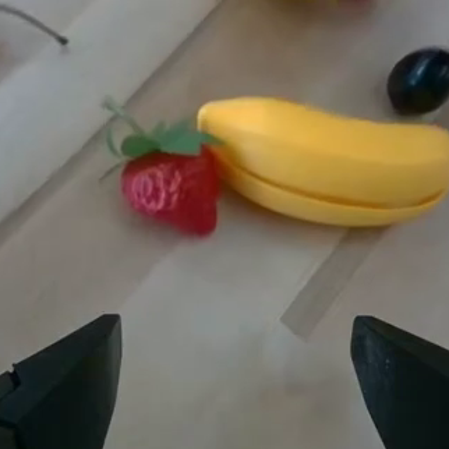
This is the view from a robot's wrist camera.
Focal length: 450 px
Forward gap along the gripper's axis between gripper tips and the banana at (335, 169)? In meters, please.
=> 0.044 m
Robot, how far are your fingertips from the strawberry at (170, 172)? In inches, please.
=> 2.1 in
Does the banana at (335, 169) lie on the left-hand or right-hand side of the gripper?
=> right
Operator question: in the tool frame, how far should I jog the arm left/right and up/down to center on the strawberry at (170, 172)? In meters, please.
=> 0.018 m to the left, 0.033 m up
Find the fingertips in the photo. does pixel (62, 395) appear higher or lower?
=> lower
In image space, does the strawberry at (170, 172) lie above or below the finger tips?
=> above
